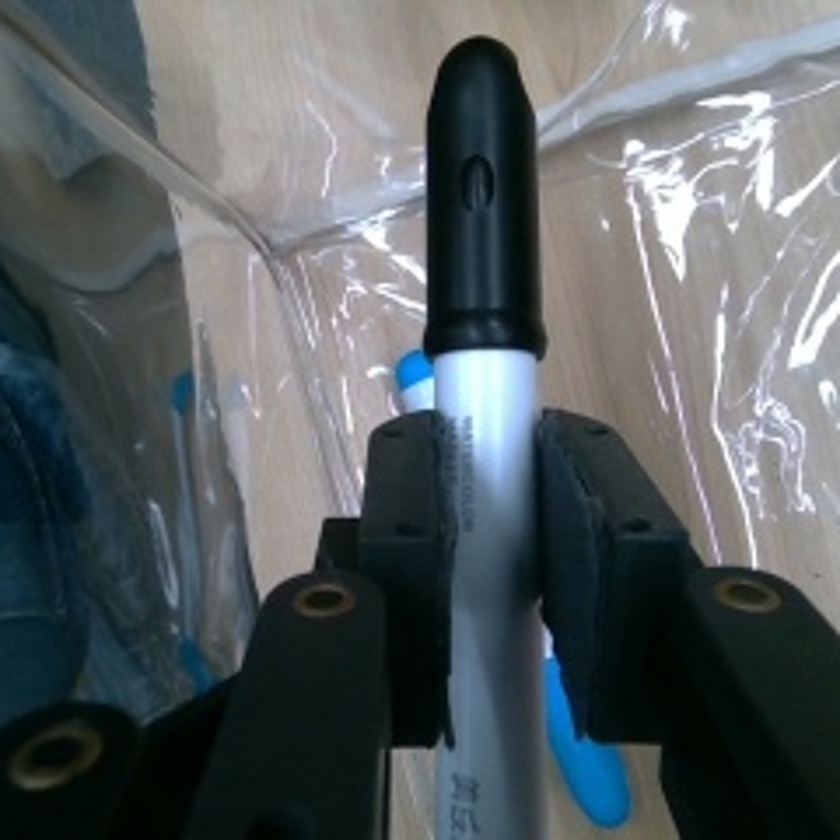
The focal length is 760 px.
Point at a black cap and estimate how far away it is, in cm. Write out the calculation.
Pixel: (481, 120)
Opposite edges: (428, 197), (537, 197)
Apparent span = 537 − 428 = 109 px
True span ≈ 1.7 cm
Depth = focal length × true span / apparent span = 760 × 1.7 / 109 = 11.9 cm
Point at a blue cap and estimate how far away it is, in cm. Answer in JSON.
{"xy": [411, 379], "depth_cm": 21.2}
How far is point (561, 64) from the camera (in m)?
0.219
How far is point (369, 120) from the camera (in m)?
0.226
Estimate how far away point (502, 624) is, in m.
0.105
